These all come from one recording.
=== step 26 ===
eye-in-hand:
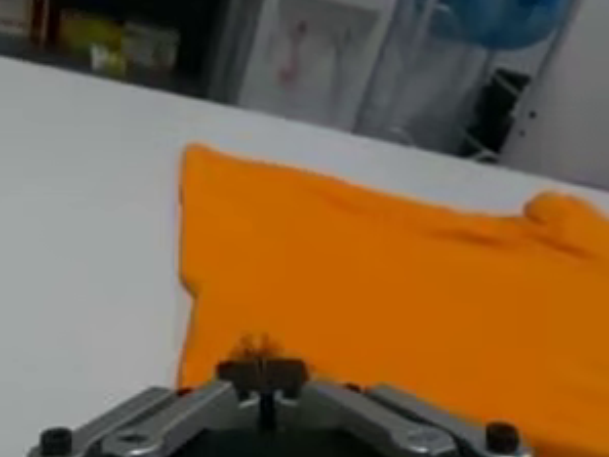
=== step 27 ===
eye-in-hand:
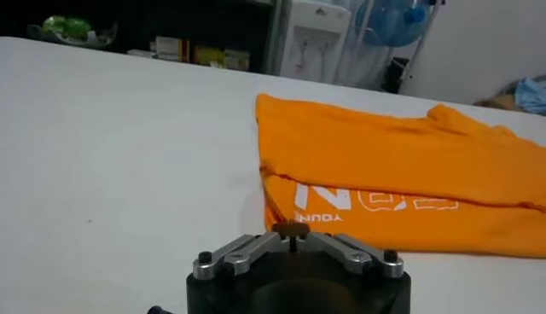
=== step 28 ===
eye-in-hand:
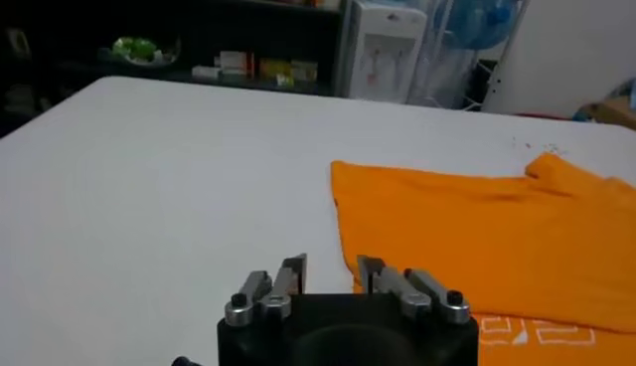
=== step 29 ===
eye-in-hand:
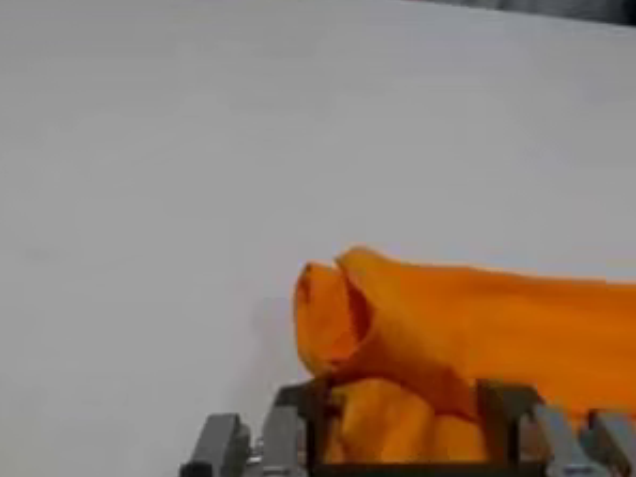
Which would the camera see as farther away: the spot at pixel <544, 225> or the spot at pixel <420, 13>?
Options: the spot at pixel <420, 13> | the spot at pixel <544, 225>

the spot at pixel <420, 13>

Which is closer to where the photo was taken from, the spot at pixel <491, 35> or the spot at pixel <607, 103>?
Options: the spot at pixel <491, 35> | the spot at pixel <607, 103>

the spot at pixel <607, 103>

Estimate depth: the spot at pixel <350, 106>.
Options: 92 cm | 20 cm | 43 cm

43 cm

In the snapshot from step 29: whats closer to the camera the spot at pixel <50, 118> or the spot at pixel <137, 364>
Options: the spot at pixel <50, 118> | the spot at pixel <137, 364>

the spot at pixel <137, 364>

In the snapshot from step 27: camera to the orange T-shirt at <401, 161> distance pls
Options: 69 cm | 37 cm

37 cm

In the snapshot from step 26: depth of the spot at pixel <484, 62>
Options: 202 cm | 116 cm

202 cm

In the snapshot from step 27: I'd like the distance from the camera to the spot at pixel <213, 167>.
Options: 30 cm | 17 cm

30 cm

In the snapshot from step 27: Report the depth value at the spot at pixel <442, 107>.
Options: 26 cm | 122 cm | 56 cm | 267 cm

56 cm

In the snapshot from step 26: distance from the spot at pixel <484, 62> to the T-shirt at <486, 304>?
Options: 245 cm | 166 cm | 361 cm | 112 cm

166 cm

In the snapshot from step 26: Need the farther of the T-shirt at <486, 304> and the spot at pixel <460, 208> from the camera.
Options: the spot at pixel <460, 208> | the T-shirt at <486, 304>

the spot at pixel <460, 208>

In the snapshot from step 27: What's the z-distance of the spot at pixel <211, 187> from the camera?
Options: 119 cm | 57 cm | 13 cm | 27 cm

27 cm

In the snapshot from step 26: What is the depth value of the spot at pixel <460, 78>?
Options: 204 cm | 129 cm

204 cm

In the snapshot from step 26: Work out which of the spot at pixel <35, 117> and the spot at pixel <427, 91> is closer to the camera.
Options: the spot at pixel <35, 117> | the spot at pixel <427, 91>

the spot at pixel <35, 117>

